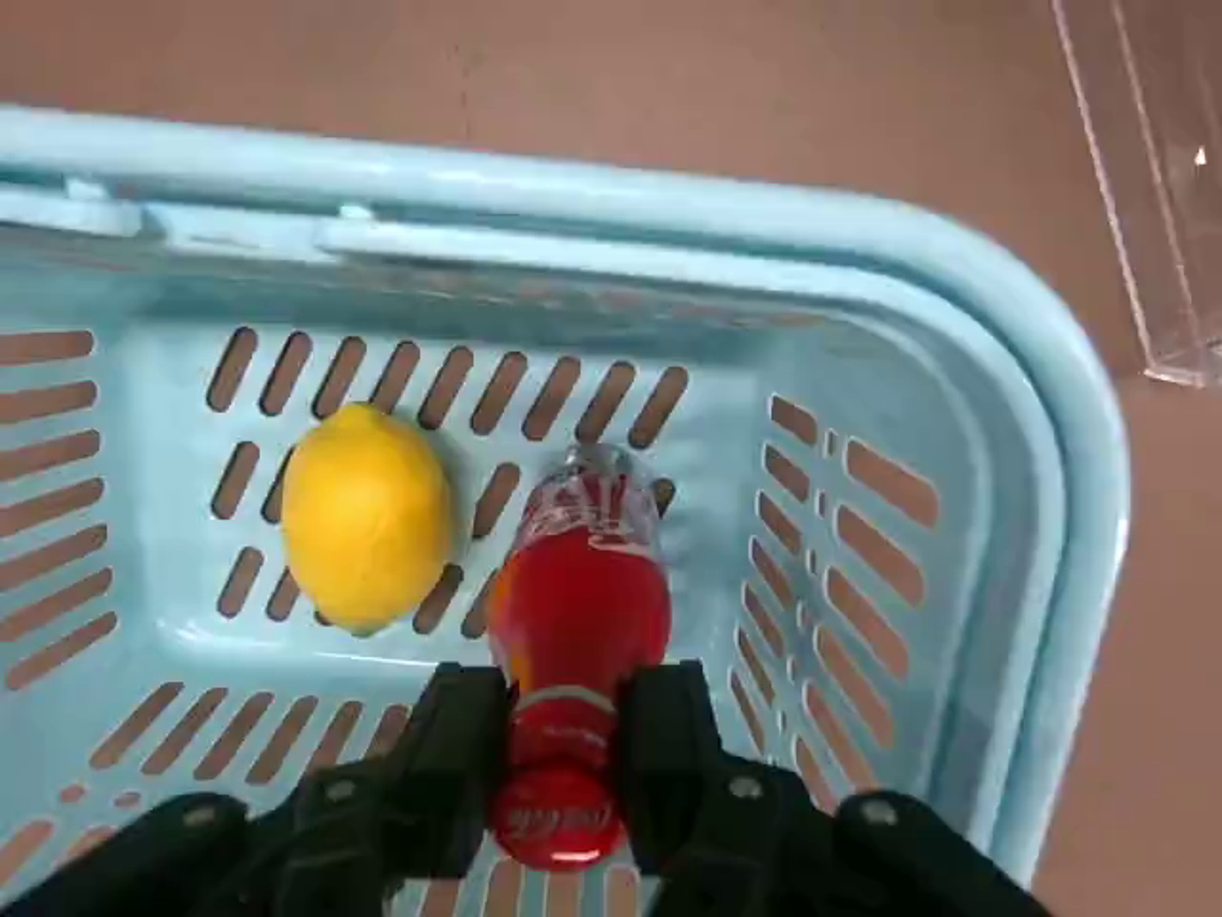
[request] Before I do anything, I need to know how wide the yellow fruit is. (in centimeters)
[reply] The width of the yellow fruit is 6.6 cm.
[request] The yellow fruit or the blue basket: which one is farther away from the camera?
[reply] Comparing the yellow fruit with the blue basket, the object at greater depth is the yellow fruit.
